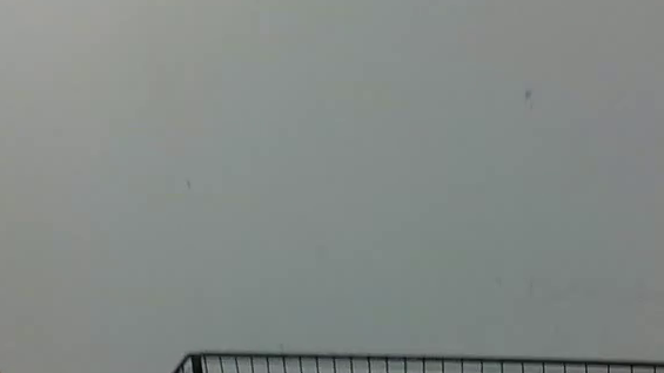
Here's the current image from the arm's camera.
nearest to cam (the point at x=165, y=242|the point at x=608, y=83): the point at x=608, y=83
3D dist the point at x=165, y=242 to the point at x=288, y=360: 13.2 centimeters
camera depth of the point at x=489, y=343: 68.2 centimeters
measured depth of the point at x=347, y=242: 72.7 centimeters
depth at the point at x=260, y=66: 74.5 centimeters
the point at x=288, y=360 depth from viewpoint: 76.5 centimeters
estimated 3D distance, the point at x=489, y=343 to the point at x=608, y=83: 18.3 centimeters
the point at x=423, y=309 depth estimate: 70.4 centimeters
